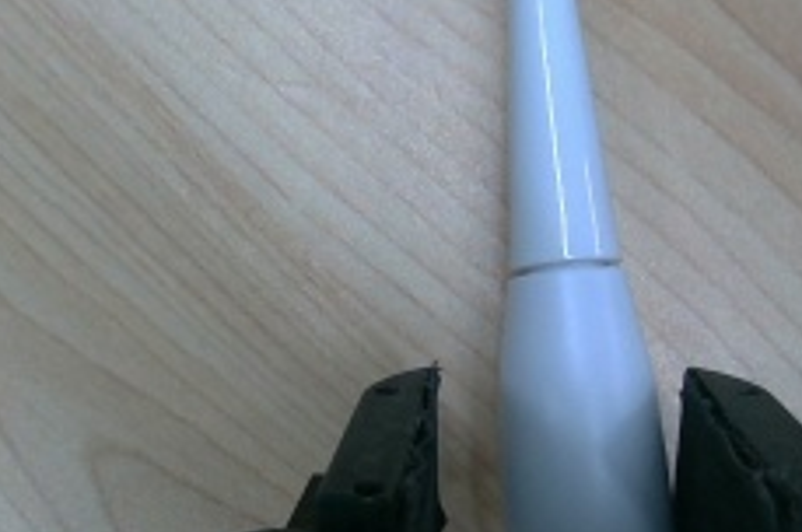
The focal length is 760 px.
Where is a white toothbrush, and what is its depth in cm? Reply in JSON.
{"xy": [579, 488], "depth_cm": 8.6}
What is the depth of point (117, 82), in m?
0.115
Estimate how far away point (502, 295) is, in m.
0.119
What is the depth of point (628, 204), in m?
0.120
